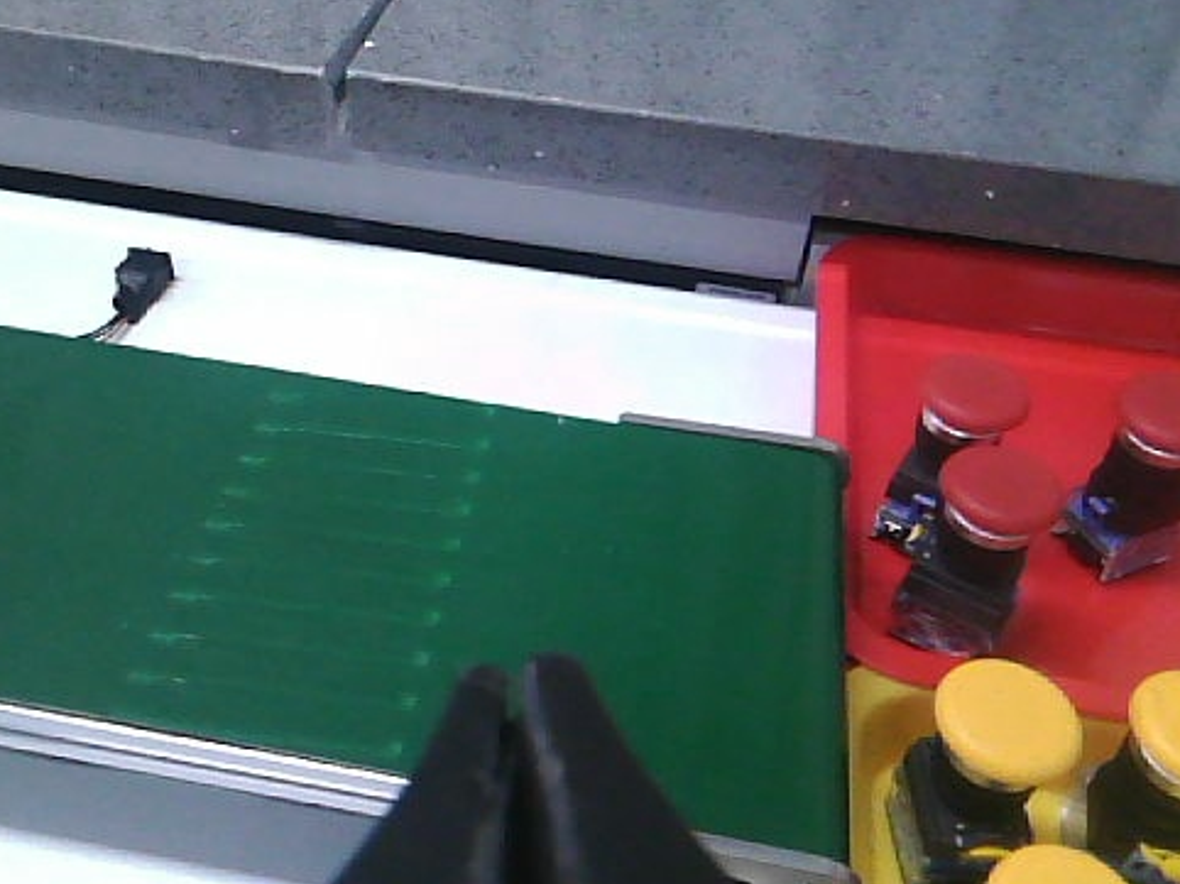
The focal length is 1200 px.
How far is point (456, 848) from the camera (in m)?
0.080
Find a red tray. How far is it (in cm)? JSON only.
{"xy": [902, 302], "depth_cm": 56.9}
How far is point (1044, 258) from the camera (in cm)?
54.5
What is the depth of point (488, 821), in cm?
8.4
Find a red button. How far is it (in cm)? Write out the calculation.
Position in the image: (978, 395)
Endpoints: (924, 395), (1026, 395)
Size in pixels = 1026 - 924 = 102 px
Actual size ≈ 3.4 cm
Depth = focal length · actual size / size in pixels = 1200 · 3.4 / 102 = 40.0 cm
